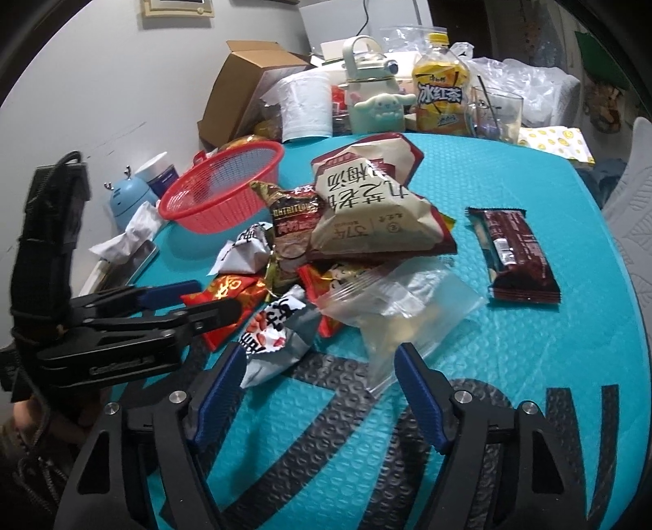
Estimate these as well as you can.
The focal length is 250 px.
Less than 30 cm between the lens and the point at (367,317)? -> Yep
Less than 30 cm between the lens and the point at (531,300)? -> Yep
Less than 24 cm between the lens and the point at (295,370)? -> Yep
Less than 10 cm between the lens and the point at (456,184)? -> Nope
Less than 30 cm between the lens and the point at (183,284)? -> Yep
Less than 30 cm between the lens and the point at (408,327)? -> Yep
